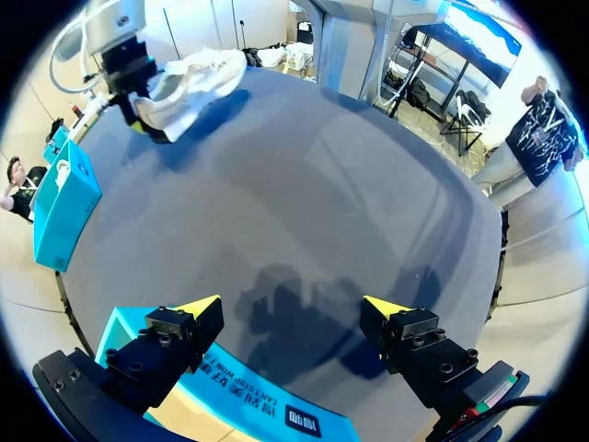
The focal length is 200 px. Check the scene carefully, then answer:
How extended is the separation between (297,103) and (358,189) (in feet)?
0.91

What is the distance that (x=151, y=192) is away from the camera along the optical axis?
339mm

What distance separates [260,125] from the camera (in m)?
0.40

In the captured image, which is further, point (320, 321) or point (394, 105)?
point (394, 105)

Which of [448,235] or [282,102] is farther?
[282,102]

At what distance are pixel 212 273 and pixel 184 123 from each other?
11.26 inches

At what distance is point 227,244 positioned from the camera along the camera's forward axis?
30.7 centimetres

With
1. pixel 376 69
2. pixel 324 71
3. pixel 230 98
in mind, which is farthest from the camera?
pixel 324 71

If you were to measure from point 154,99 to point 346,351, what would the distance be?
545mm

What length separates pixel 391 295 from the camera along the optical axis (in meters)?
0.28

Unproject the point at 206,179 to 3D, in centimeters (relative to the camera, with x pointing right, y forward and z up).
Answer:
(-16.9, 34.8, 9.1)

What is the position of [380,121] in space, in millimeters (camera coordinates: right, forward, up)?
(228, 417, 272)

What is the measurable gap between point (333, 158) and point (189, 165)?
30.3 centimetres

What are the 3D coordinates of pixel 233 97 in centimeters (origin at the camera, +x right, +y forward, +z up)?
(-16.7, 44.1, 35.9)

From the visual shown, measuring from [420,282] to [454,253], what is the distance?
0.395ft

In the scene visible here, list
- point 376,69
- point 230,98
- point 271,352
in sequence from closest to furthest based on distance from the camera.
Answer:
1. point 271,352
2. point 230,98
3. point 376,69

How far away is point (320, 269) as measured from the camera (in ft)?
0.97

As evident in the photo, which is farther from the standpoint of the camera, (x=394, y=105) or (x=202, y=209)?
(x=394, y=105)

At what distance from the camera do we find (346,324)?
0.27 metres

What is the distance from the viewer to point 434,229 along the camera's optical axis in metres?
0.32

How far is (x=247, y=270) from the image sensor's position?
29.4cm

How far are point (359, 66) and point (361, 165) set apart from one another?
590 mm

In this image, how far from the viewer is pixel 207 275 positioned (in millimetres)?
289
